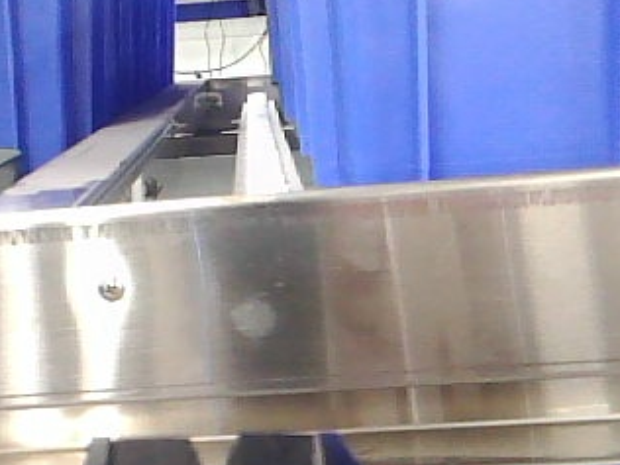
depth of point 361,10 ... 0.33m
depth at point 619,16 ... 0.33m
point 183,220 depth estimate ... 0.30m
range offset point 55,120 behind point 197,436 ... 0.26m
